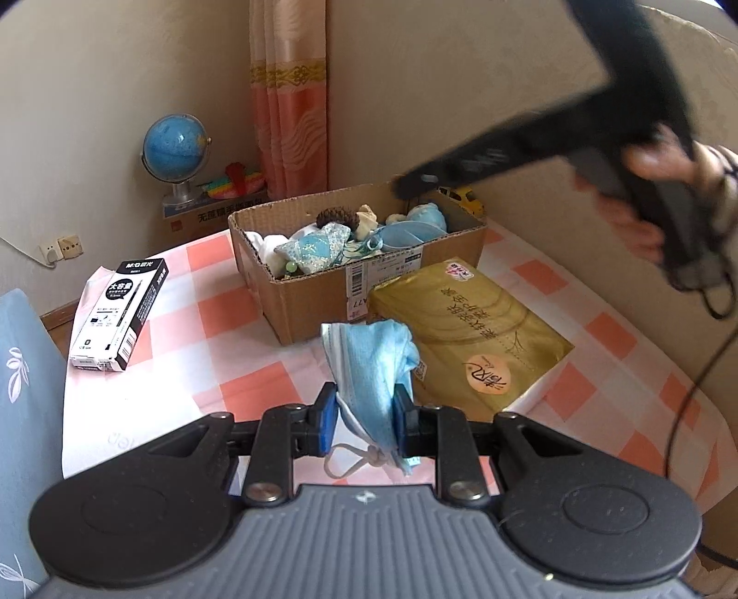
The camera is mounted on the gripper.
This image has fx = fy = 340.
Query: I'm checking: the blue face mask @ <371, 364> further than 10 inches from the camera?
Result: No
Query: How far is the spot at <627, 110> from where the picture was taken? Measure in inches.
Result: 3.6 inches
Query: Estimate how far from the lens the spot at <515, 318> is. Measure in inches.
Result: 9.0 inches
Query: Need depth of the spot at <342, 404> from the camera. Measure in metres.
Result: 0.138 metres
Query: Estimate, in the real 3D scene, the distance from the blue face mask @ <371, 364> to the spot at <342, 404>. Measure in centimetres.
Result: 2.1 centimetres
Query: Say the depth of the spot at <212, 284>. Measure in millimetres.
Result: 342 millimetres
